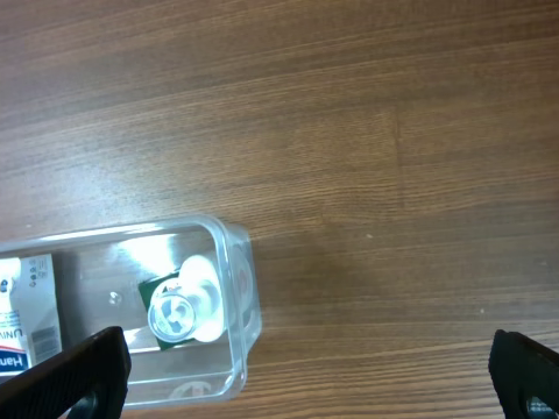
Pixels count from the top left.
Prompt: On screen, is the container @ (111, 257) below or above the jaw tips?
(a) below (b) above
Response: (b) above

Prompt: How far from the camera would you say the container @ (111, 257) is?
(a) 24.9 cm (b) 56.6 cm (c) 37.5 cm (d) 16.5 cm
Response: (c) 37.5 cm

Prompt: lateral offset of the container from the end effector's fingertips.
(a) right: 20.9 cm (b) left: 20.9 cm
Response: (b) left: 20.9 cm

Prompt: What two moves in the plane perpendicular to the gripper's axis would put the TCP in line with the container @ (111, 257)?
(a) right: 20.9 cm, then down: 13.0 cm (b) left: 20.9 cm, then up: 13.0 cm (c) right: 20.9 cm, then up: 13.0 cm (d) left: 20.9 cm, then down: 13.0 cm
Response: (d) left: 20.9 cm, then down: 13.0 cm

